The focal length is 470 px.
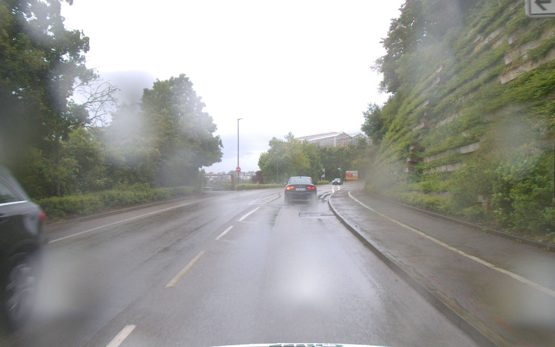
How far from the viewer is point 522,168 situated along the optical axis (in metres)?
9.39

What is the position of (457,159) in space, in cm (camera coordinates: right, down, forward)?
(669, -42, 1784)

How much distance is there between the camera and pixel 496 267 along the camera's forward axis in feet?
22.0

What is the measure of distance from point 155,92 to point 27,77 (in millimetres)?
26370

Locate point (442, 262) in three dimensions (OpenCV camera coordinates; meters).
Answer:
(2.51, 1.36, 7.27)

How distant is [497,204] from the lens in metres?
10.6

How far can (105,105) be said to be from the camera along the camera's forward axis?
20.1 m

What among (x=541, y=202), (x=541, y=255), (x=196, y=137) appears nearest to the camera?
(x=541, y=255)

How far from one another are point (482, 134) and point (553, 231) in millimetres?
6119

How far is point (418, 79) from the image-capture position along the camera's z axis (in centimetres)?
3189

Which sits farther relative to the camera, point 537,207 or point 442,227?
point 442,227

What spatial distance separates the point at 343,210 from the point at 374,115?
142ft

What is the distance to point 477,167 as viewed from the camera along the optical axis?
539 inches

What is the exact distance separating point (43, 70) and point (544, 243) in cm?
1067

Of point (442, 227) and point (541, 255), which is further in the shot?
point (442, 227)

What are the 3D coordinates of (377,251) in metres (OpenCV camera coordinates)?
(1.81, 1.45, 8.80)

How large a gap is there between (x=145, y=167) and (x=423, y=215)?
14780mm

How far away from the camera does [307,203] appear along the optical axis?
24.1m

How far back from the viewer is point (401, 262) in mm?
7315

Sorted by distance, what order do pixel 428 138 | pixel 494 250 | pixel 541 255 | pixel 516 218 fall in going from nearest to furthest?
pixel 541 255 < pixel 494 250 < pixel 516 218 < pixel 428 138

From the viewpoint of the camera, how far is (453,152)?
1858 centimetres

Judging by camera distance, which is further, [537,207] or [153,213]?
[153,213]

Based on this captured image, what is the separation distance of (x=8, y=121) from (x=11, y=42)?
2750 millimetres
